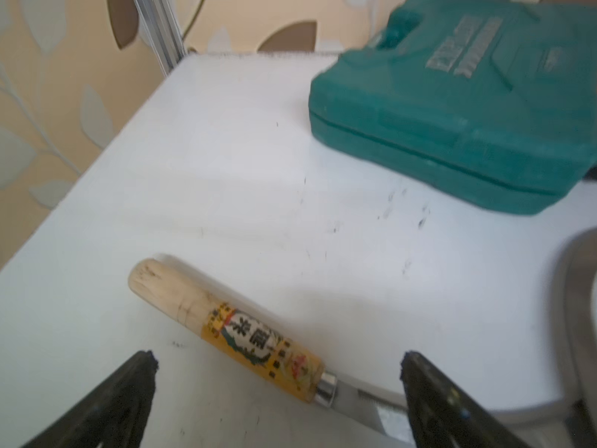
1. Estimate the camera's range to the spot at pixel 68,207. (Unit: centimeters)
Roughly 22.1 centimeters from the viewpoint.
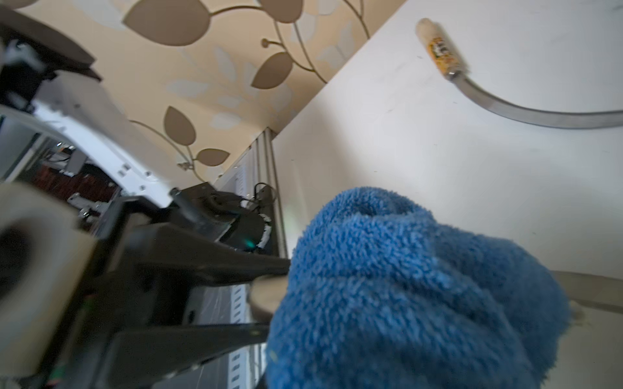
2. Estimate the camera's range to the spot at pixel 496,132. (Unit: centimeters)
Roughly 21.2 centimeters from the viewpoint.
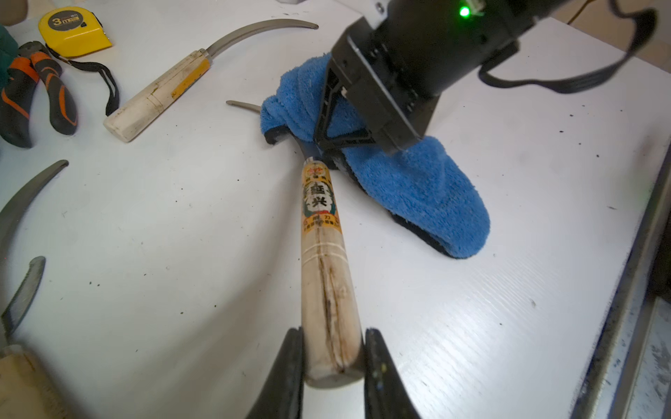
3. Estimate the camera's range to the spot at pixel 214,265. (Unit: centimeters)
Roughly 19.4 centimeters from the viewpoint.
